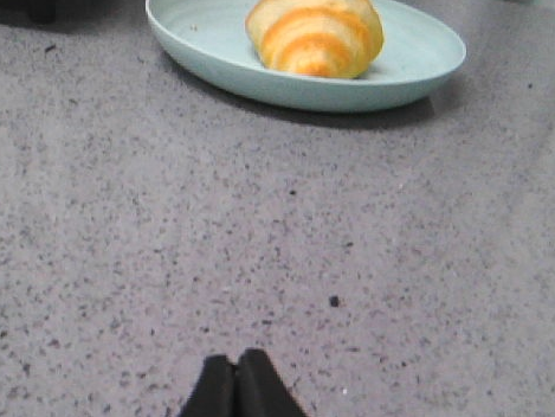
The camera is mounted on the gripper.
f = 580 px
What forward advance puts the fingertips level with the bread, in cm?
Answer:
About 24.5 cm.
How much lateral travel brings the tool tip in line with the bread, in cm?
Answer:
Right: 4.6 cm.
